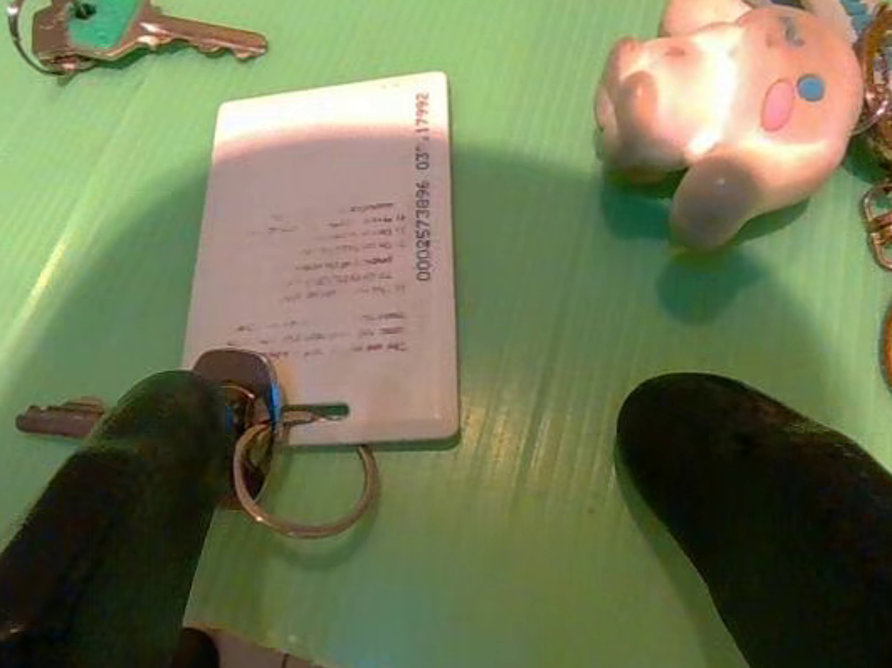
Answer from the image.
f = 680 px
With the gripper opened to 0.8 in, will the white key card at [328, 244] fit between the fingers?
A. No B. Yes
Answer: A
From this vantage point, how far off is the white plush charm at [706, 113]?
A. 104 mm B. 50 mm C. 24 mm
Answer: A
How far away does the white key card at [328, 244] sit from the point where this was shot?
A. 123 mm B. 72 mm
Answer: A
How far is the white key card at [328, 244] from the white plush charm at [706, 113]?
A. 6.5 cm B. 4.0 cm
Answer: A
